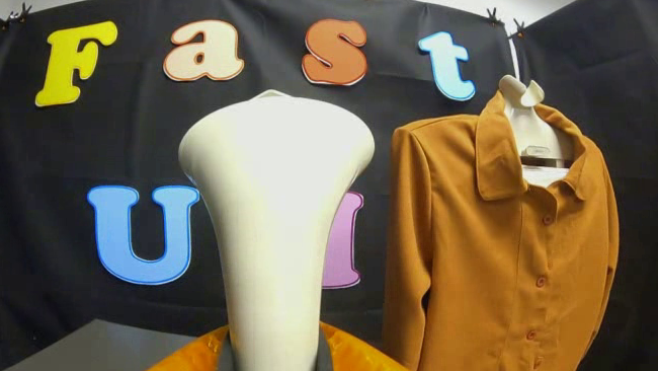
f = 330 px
Of the steamer near (274, 210) and point (504, 158), the more distant from the viewpoint is point (504, 158).
As the crow flies, the grey box near (77, 367) to point (22, 344) is 85.7 centimetres.
From where the picture was taken, point (108, 178) is about 78.9 centimetres away.
The z-distance from the camera to point (313, 286) is 11.6 centimetres.
Taking depth into account, the shirt near (502, 261) and the steamer near (274, 210) are 38.3 centimetres apart.
Checking the shirt near (502, 261) against point (22, 344), the farther from the camera turns out to be point (22, 344).
The depth gap between the grey box near (77, 367) and the farther point (406, 66) is 67.3 centimetres.
